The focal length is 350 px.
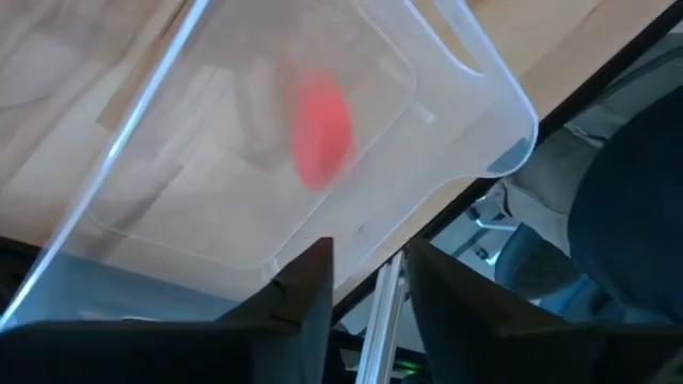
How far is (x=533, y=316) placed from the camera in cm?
6.1

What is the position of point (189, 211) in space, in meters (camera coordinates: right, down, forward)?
(-0.091, 0.010, 0.204)

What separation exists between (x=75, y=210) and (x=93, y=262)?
0.134ft

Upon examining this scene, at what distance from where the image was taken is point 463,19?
19.0cm

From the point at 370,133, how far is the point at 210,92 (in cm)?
9.5

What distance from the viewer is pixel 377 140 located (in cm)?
21.9

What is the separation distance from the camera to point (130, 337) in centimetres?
3.4

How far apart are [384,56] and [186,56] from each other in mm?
99

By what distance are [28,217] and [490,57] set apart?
0.270 metres

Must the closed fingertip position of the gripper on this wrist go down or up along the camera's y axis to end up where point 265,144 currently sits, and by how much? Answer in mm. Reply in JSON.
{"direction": "up", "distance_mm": 48}

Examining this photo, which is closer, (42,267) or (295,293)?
(295,293)

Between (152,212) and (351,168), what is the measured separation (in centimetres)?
12.1

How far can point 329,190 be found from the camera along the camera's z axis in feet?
0.758

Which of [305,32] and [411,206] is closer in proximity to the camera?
[305,32]

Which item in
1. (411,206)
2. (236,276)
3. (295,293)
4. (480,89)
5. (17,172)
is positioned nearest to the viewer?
(295,293)

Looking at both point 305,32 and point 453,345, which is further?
point 305,32

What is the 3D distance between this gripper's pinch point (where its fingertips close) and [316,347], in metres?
0.042

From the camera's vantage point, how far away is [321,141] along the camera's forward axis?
206mm

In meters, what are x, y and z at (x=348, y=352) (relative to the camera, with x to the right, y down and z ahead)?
(0.004, 0.138, 0.301)

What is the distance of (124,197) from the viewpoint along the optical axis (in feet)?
0.606

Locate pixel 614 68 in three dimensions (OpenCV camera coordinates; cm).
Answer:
(19.7, -9.2, 24.9)

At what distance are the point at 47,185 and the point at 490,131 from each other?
26.8 centimetres

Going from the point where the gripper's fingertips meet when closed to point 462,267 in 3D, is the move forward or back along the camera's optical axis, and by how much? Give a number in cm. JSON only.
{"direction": "back", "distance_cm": 2.6}

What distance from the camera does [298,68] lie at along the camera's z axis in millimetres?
175

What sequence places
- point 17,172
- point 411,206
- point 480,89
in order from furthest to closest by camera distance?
point 411,206 > point 480,89 > point 17,172

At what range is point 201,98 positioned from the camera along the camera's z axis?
167mm

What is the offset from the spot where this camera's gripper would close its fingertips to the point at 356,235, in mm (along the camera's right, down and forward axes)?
(0, 12, 158)
